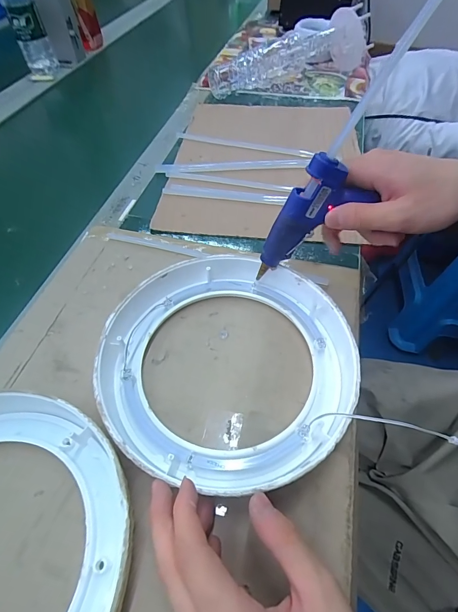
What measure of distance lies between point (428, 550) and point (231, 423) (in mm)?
243

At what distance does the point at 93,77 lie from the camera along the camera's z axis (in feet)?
2.870

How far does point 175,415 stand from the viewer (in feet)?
0.925

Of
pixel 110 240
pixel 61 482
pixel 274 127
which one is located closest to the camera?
pixel 61 482

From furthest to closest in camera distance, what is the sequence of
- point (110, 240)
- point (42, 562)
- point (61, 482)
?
point (110, 240) → point (61, 482) → point (42, 562)

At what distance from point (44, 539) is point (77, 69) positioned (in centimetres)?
95.9

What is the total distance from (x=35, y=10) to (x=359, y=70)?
68.4cm

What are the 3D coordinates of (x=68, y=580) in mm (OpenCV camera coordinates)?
(-105, 180, 220)

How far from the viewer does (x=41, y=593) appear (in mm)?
214

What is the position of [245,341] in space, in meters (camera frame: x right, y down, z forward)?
(0.016, 0.035, 0.327)

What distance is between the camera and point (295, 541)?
0.190 metres

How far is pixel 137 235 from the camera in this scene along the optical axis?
414 mm

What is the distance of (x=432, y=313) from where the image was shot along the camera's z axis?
1076 mm

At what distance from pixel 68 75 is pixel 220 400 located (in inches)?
34.86

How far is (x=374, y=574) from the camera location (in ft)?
1.171

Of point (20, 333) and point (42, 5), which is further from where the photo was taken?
point (42, 5)

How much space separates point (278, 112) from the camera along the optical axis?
645 mm

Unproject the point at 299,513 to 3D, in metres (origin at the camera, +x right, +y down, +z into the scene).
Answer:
(0.050, 0.148, 0.240)

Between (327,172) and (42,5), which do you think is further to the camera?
(42,5)

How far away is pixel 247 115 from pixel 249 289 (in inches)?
18.47

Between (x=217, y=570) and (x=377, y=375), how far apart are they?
284mm

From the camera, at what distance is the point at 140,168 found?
1.697 feet

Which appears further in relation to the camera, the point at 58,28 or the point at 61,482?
the point at 58,28
